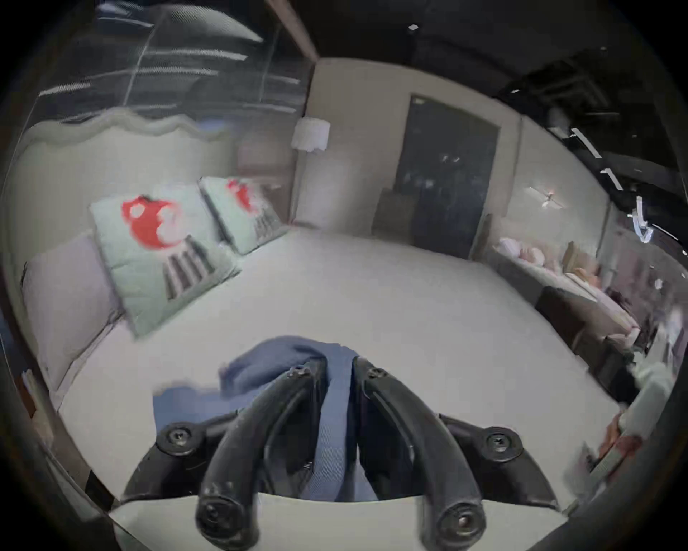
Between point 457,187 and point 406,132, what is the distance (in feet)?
3.418

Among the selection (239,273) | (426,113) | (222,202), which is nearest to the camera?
(239,273)

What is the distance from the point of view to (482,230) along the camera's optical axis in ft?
8.622

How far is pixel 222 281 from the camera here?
580 mm

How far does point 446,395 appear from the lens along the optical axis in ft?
1.140

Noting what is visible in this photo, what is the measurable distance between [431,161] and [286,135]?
1.903 meters

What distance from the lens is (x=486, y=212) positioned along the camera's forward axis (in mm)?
2527

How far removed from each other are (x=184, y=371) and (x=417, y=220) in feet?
9.661

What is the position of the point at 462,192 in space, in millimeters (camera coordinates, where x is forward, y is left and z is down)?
(2465, -1698, -1195)

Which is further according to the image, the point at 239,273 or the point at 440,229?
the point at 440,229

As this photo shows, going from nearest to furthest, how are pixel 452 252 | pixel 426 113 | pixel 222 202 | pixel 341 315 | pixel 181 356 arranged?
pixel 181 356, pixel 341 315, pixel 222 202, pixel 426 113, pixel 452 252

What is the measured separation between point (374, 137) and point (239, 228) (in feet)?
7.764

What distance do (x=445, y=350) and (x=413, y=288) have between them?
1.101 feet

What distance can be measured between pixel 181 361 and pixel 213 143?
1231mm

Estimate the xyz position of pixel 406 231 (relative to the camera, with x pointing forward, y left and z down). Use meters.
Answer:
(1.899, -0.607, -0.421)

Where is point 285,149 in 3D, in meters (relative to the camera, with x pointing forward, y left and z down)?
(2.039, 0.695, -1.482)

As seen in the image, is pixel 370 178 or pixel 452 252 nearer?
pixel 370 178

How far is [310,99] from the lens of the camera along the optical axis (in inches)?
82.86

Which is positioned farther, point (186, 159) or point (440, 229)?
point (440, 229)

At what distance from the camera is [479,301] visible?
0.752 metres

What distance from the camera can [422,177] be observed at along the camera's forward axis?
96.53 inches

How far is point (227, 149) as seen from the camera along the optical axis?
1.044m

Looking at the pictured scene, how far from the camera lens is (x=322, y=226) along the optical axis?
282.7cm
